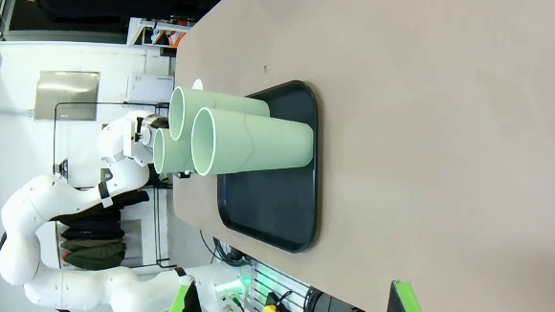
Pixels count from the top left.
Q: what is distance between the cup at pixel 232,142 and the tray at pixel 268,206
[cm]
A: 22.3 cm
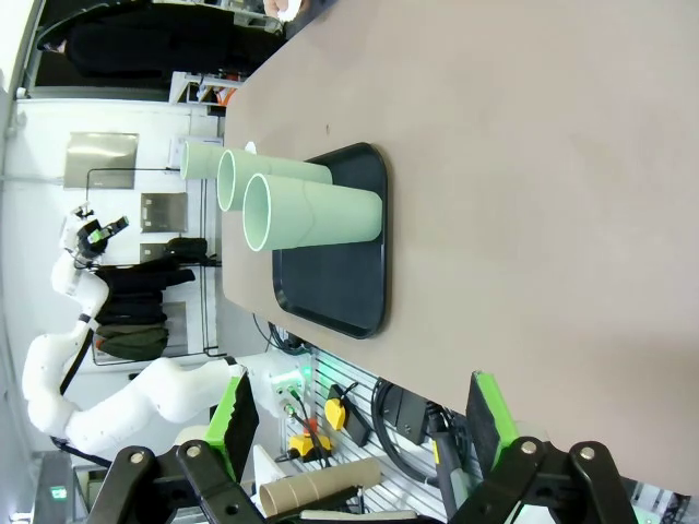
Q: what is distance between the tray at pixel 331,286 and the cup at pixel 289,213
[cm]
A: 22.2 cm
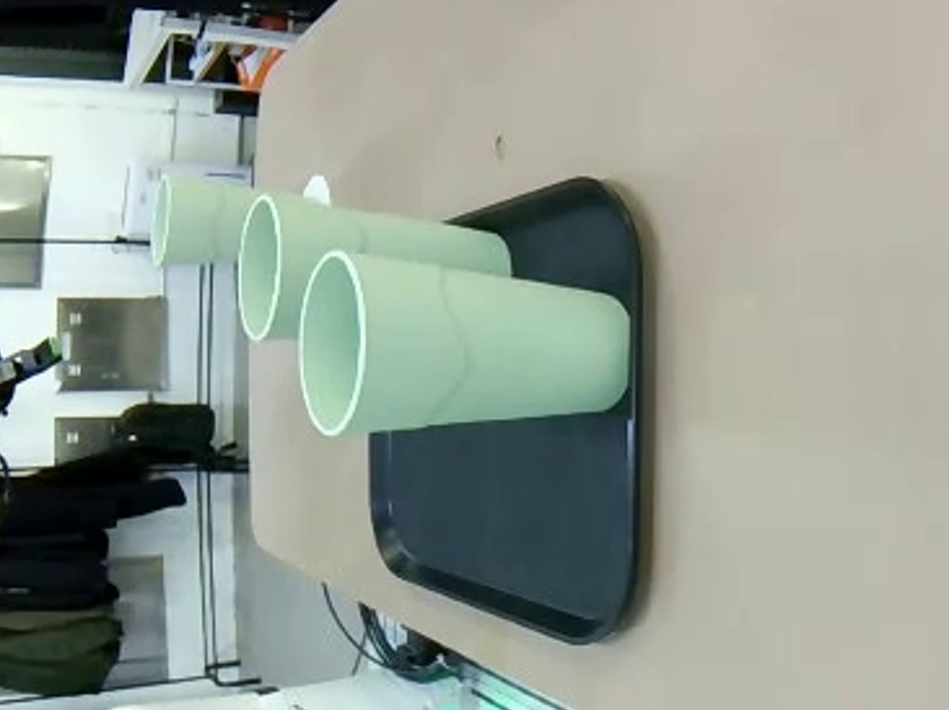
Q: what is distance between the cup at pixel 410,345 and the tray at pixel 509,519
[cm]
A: 22.2 cm
